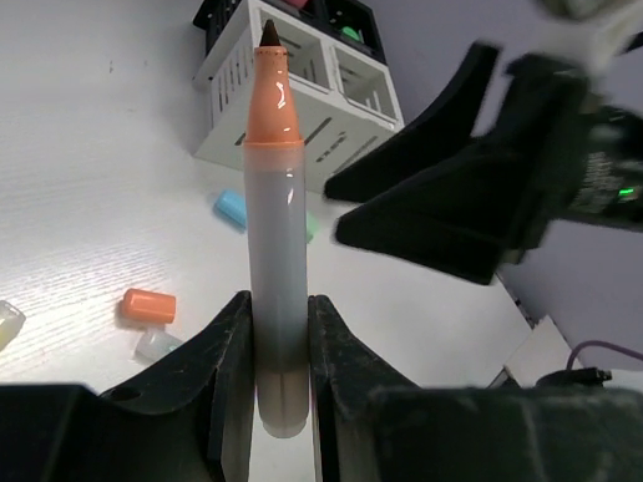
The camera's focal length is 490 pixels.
Input: How much further from the lens than point x=582, y=28 is point x=133, y=363?
[a] 0.16 metres
[b] 0.09 metres
Output: [a] 0.16 metres
Input: What's the additional depth of point x=368, y=60 compared with point x=604, y=147?
[a] 0.70 metres
[b] 1.50 metres
[c] 0.32 metres
Output: [c] 0.32 metres
Input: Can you tell how far point x=378, y=52 is from the camera?
[a] 0.28 metres
[b] 0.58 metres
Output: [b] 0.58 metres
Input: Camera-to-point x=117, y=36 range?
[a] 1.88 metres
[b] 0.98 metres
[c] 3.60 metres
[d] 0.51 metres
Output: [d] 0.51 metres
Input: Depth reading at point x=282, y=245?
[a] 0.04 metres
[b] 0.11 metres
[c] 0.06 metres
Output: [b] 0.11 metres
